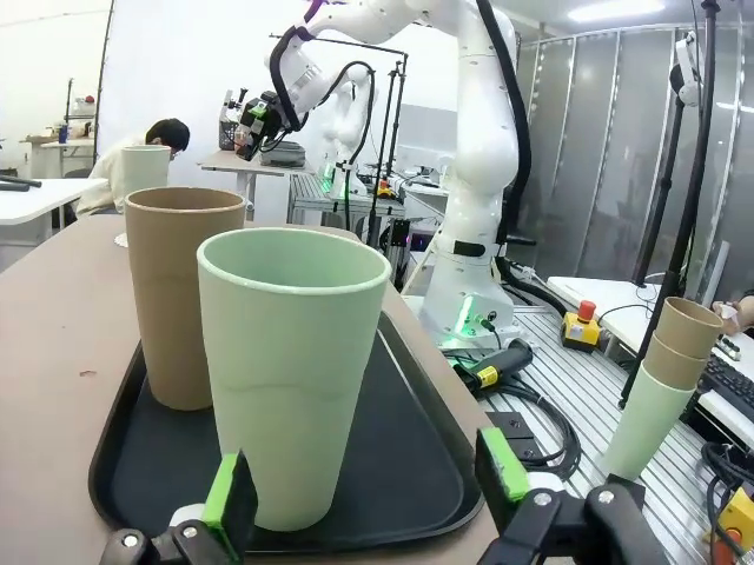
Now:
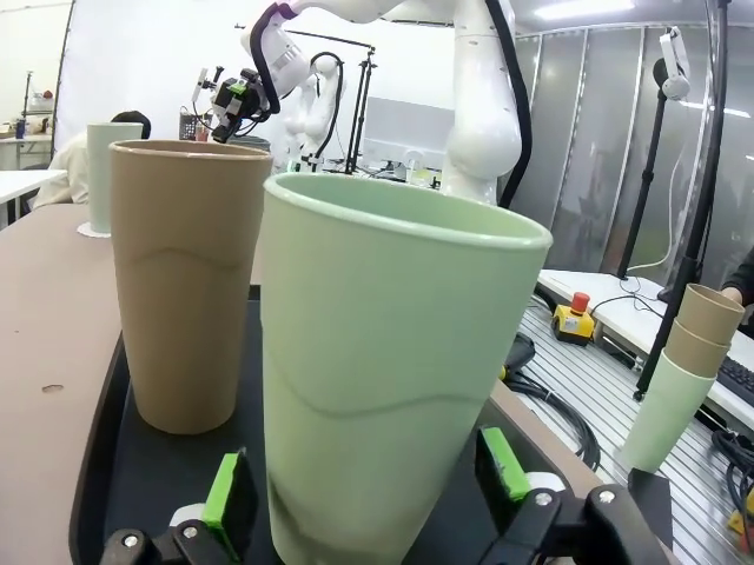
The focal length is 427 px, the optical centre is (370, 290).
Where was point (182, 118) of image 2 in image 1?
[221, 124]
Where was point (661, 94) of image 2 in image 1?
[678, 101]
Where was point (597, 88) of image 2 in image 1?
[630, 91]
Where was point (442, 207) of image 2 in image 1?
[342, 250]
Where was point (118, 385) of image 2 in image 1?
[138, 372]
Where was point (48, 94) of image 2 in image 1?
[90, 99]
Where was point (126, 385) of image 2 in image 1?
[145, 372]
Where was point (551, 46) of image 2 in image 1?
[585, 49]
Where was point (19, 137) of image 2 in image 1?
[62, 141]
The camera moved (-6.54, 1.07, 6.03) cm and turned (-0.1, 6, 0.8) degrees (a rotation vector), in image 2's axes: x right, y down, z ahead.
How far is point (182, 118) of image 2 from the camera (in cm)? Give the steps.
In image 1: (221, 124)
Lens distortion: too large to triangulate
Depth by eye ≈ 250.2 cm
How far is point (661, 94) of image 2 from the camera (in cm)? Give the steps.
In image 1: (678, 101)
Lens distortion: too large to triangulate
Depth by eye ≈ 95.6 cm
